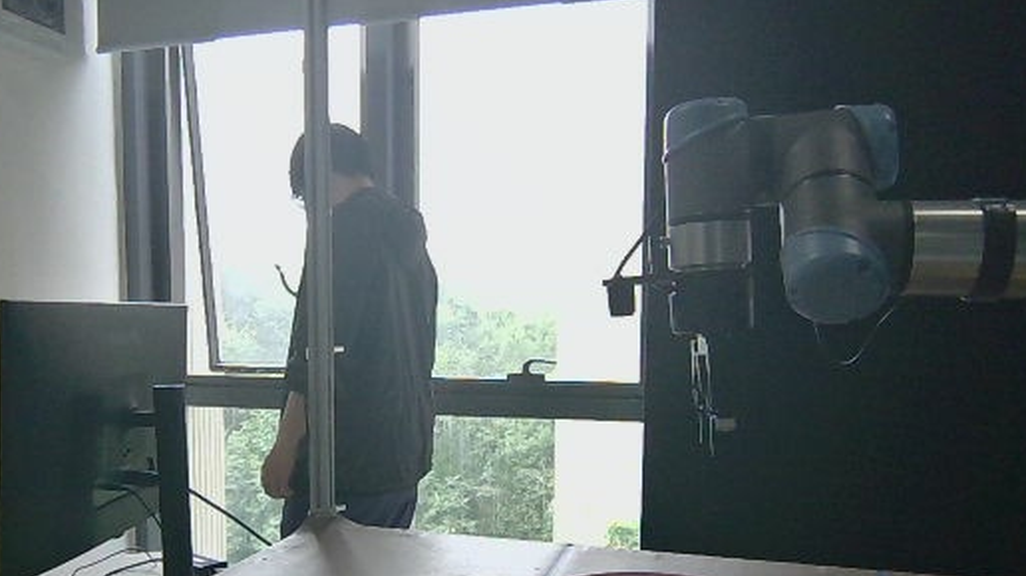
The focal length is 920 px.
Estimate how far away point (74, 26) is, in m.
2.777
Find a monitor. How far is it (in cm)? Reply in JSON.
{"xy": [90, 433], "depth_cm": 118.5}
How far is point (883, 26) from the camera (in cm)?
200.2
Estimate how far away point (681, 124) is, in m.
0.840
